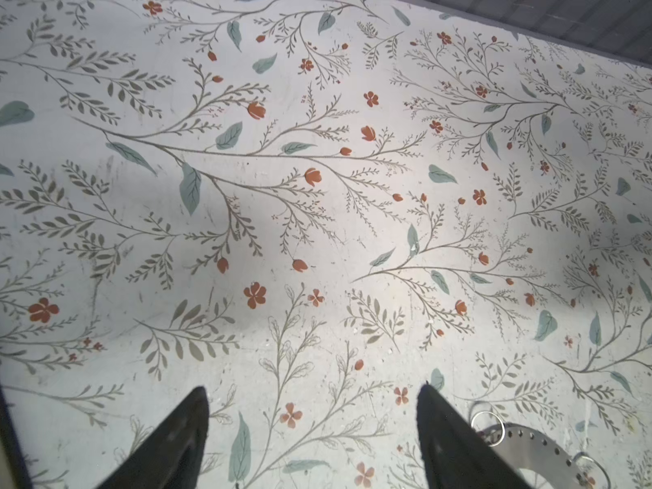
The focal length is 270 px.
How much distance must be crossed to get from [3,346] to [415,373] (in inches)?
10.59

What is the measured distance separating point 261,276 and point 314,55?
0.21m

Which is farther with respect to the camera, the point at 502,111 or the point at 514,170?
the point at 502,111

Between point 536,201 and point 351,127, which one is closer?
point 351,127

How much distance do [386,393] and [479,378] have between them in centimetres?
8.4

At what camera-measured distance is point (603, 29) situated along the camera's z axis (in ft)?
1.43

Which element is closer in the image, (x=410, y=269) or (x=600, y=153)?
(x=410, y=269)

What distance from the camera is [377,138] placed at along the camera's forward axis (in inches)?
10.56

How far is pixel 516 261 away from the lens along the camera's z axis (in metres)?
0.28

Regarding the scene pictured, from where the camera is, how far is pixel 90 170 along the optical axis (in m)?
0.19

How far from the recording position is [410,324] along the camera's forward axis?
0.23 m

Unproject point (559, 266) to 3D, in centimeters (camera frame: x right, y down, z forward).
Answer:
(23.4, 2.1, 28.9)

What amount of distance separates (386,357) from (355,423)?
0.05 m

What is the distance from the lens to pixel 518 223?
289mm

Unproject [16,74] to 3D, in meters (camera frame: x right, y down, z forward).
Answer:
(-0.230, -0.118, 0.191)

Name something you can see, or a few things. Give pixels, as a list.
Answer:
- keyring (489,429)

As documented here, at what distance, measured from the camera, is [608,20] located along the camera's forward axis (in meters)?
0.42

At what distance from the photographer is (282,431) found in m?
0.18
